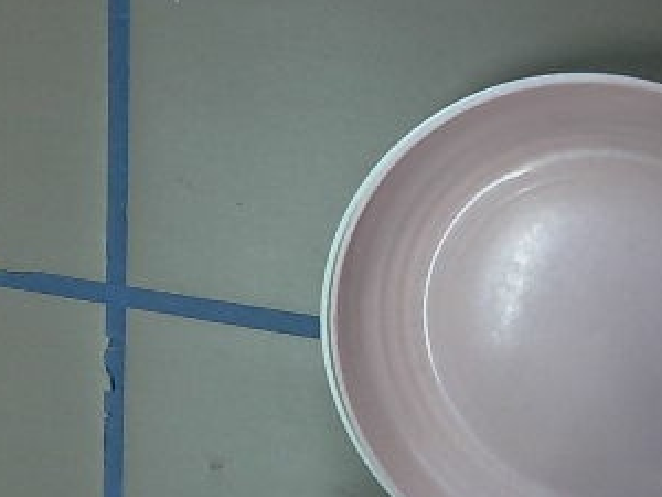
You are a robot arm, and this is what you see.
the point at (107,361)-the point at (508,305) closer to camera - the point at (508,305)
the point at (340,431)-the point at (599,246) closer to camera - the point at (599,246)
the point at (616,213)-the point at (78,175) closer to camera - the point at (616,213)
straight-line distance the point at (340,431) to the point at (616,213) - 0.15 m
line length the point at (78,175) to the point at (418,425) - 0.18 m
